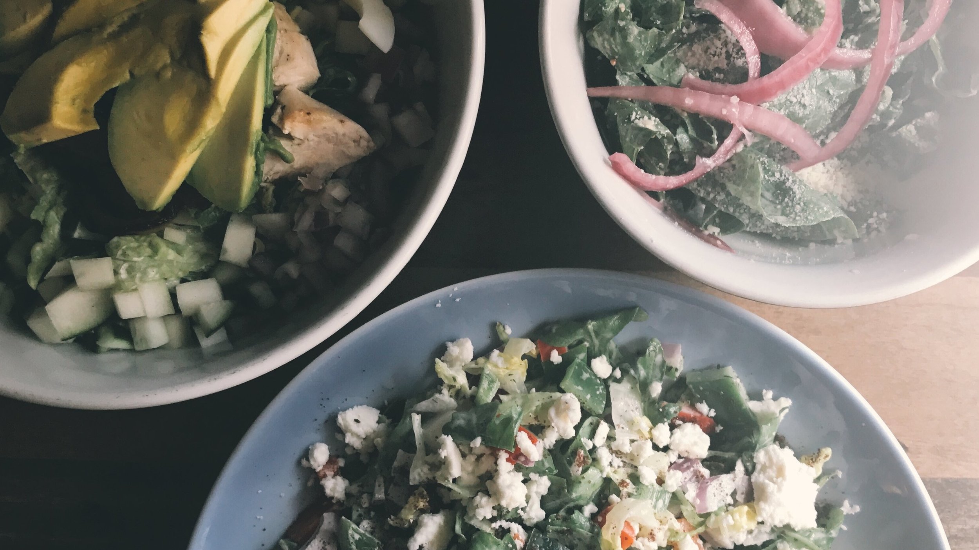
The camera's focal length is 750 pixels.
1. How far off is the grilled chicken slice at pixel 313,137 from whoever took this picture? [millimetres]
223
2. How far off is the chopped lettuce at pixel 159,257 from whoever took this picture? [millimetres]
227
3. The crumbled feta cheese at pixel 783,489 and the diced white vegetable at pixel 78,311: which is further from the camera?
crumbled feta cheese
